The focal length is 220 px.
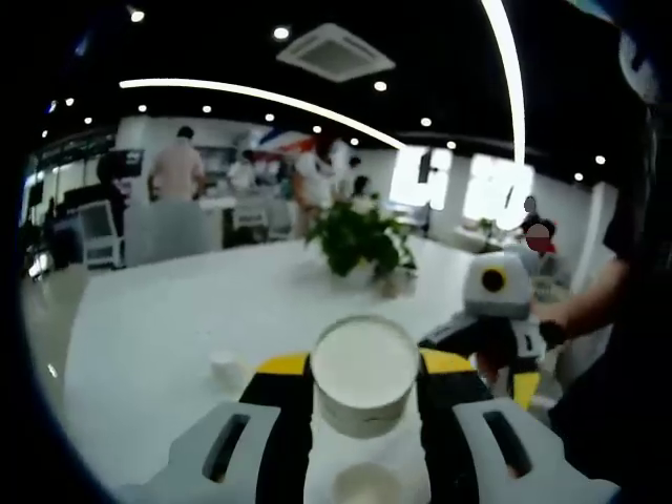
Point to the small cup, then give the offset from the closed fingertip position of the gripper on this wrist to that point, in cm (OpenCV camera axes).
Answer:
(224,368), offset (-22.7, 13.9, 17.6)

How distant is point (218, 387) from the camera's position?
1.039 feet

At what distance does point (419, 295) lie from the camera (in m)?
0.869

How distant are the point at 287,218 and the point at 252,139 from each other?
3.123m

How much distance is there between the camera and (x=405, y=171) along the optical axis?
522.7cm

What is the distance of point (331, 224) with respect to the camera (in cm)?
76.5

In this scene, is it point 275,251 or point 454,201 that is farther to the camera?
point 454,201

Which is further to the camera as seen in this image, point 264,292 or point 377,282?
point 377,282

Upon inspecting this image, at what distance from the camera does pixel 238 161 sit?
4104mm

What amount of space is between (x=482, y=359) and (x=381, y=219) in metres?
0.658

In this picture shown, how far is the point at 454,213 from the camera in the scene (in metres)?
4.838

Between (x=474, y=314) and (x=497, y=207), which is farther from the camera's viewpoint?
(x=497, y=207)

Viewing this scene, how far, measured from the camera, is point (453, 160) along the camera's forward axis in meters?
4.664

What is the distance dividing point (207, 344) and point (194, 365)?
76 mm

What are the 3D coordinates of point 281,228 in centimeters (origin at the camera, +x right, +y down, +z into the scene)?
(-93.8, -36.6, 264.2)

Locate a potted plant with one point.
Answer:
(362, 239)

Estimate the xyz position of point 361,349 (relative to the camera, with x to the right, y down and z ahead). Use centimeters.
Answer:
(0.2, 4.3, 10.0)

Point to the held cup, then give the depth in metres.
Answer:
(365, 374), 0.090 metres

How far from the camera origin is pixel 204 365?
0.354m

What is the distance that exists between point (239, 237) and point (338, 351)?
294.9cm
